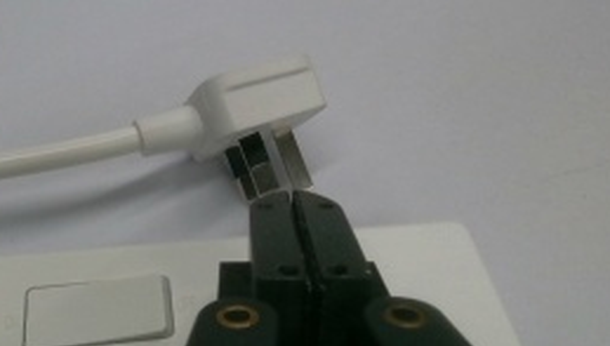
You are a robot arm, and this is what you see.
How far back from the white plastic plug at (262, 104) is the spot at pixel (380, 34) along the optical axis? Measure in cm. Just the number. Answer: 8.6
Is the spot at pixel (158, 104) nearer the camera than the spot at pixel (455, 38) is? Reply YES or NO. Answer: YES
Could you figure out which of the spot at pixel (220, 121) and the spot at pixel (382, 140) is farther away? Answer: spot at pixel (382, 140)
